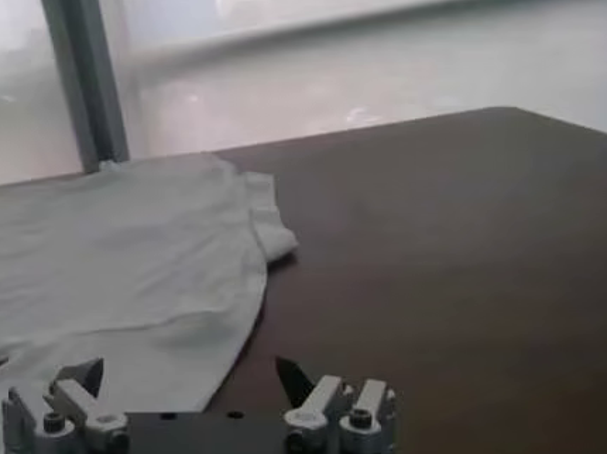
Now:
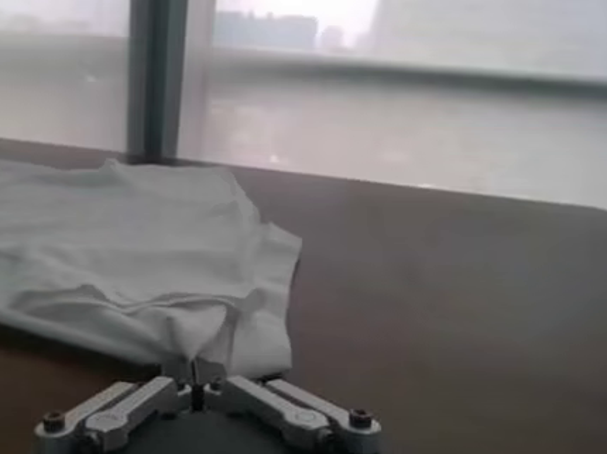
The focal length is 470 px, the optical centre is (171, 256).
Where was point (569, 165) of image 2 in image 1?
[468, 74]
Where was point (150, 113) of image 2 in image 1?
[94, 125]
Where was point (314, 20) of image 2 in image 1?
[219, 2]
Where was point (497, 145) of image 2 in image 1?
[406, 72]
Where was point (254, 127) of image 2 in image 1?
[193, 112]
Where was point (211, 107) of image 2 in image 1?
[148, 105]
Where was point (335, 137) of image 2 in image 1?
[267, 102]
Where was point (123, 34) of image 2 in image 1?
[47, 58]
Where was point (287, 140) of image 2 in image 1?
[225, 116]
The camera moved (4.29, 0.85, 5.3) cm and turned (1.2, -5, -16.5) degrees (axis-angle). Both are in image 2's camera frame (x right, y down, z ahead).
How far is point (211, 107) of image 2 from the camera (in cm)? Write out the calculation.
Match in image 1: (148, 105)
Lens distortion: small
With the camera's turn undone = (148, 105) rotated by (-1.2, 5, 16.5) degrees = (231, 121)
Shift in x = 231 − 211 = 20 px
Pixels from centre = 231 − 171 = 60 px
Depth = (focal length × move right − pixels from centre × move ahead) ÷ shift = (470 × 4.29 − 60 × 5.3) ÷ 20 = (2016.3 − 318) ÷ 20 = 1698.3 ÷ 20 = 84.9 cm
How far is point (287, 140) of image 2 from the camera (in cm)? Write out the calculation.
Match in image 1: (225, 116)
Lens distortion: small
With the camera's turn undone = (225, 116) rotated by (-1.2, 5, 16.5) degrees = (303, 151)
Shift in x = 303 − 287 = 16 px
Pixels from centre = 303 − 171 = 132 px
Depth = (focal length × move right − pixels from centre × move ahead) ÷ shift = (470 × 4.29 − 132 × 5.3) ÷ 16 = (2016.3 − 699.6) ÷ 16 = 1316.7 ÷ 16 = 82.3 cm
